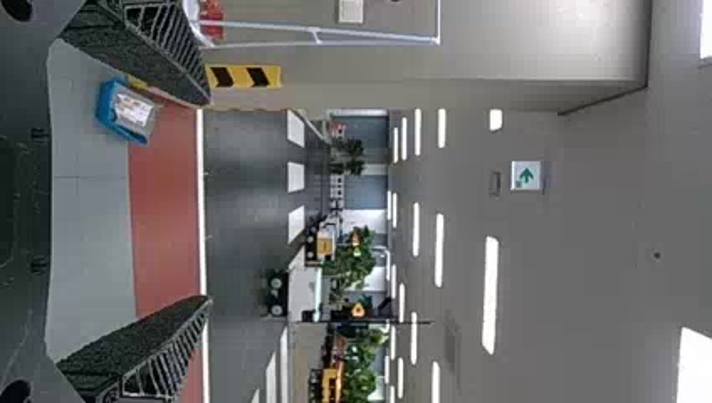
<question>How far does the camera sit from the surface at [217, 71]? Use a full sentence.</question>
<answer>The estimated depth of the surface at [217, 71] from the camera is 186.8 cm.</answer>
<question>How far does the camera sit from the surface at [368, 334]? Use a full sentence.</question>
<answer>The estimated depth of the surface at [368, 334] from the camera is 1275.2 cm.</answer>
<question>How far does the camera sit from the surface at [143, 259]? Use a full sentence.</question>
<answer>The estimated depth of the surface at [143, 259] from the camera is 205.1 cm.</answer>
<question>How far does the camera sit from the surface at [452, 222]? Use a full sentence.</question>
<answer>The estimated depth of the surface at [452, 222] from the camera is 559.1 cm.</answer>
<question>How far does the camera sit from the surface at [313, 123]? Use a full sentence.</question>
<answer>The estimated depth of the surface at [313, 123] from the camera is 1020.4 cm.</answer>
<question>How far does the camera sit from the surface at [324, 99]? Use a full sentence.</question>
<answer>The estimated depth of the surface at [324, 99] from the camera is 231.5 cm.</answer>
